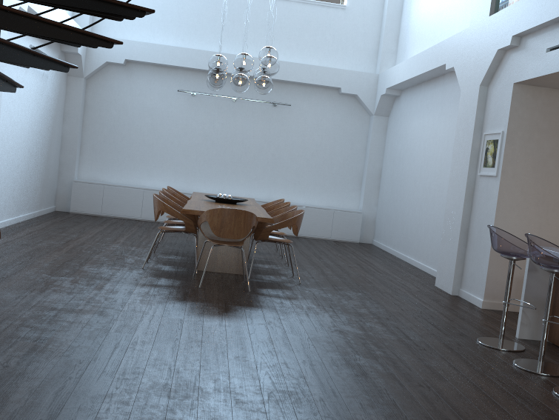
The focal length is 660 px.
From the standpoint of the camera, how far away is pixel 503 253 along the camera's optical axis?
18.0 feet

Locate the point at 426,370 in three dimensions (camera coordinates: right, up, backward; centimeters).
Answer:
(104, -113, -460)

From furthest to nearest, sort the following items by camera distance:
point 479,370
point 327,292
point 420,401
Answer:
point 327,292 > point 479,370 > point 420,401

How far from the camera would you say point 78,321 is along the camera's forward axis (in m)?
4.83

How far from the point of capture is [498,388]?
14.3ft

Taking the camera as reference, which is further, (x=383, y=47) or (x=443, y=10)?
(x=383, y=47)

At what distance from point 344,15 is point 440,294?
7122 millimetres

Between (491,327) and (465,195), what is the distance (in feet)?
6.78

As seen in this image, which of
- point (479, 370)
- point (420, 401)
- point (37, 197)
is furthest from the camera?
point (37, 197)

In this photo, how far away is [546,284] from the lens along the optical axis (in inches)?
234

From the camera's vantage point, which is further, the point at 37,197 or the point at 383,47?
the point at 383,47

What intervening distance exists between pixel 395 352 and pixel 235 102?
8.79 metres

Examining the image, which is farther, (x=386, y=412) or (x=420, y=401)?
(x=420, y=401)

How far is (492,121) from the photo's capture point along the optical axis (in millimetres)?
7567

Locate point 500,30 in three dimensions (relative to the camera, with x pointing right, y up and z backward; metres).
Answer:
(2.49, 2.02, -7.38)

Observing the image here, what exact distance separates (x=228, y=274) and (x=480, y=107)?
141 inches

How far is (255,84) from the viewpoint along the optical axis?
8.28 m

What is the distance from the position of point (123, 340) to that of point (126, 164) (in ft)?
28.8

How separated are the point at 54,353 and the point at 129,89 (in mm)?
9419

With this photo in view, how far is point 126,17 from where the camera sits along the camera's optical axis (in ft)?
14.6

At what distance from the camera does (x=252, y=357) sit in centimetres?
443

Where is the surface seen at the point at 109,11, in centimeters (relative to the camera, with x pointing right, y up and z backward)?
(-109, 127, -424)

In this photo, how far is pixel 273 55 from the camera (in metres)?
7.90
